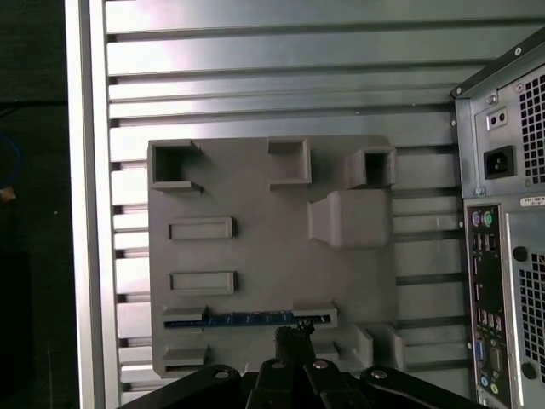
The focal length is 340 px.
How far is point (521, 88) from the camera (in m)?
0.245
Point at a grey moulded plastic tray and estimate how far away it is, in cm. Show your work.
Pixel: (271, 229)
Opposite edges: (150, 258), (391, 252)
Size in the image = sqrt((391 - 150)**2 + (258 - 252)**2) = 241 px
True size ~ 21.4 cm
Depth = focal length * true size / size in the image = 340 * 21.4 / 241 = 30.2 cm
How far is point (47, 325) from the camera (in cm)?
105.9
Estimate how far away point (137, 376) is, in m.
0.298
